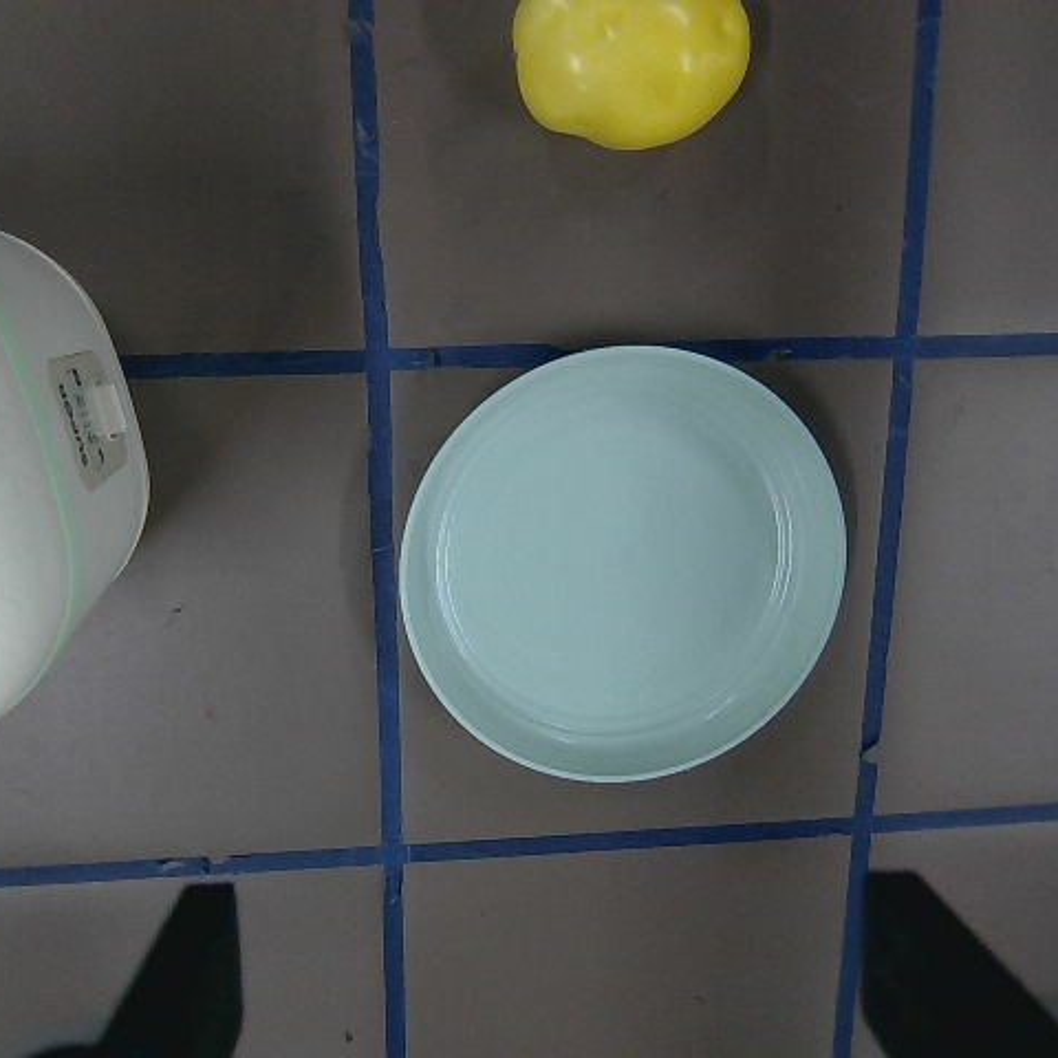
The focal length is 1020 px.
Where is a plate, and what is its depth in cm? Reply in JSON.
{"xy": [622, 563], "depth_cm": 46.9}
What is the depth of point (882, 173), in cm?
44.5
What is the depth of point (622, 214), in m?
0.439
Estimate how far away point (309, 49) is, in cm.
41.3
